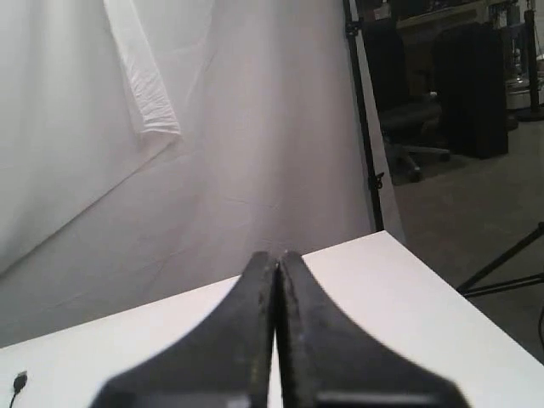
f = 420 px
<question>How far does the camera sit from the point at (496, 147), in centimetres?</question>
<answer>around 337 centimetres</answer>
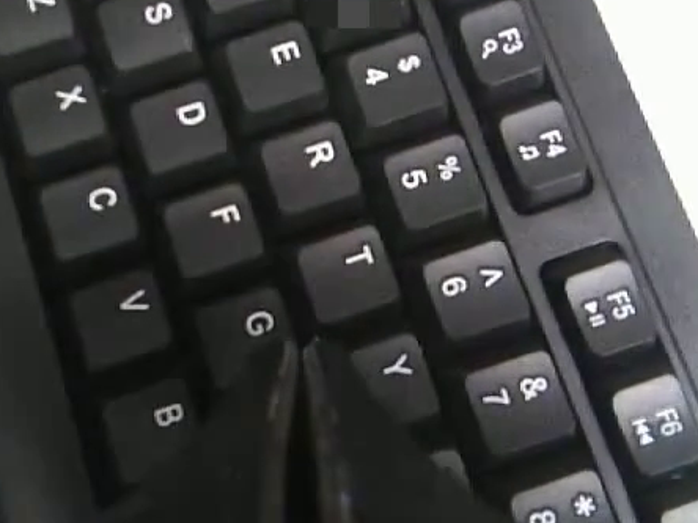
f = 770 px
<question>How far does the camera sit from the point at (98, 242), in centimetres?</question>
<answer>around 13 centimetres</answer>
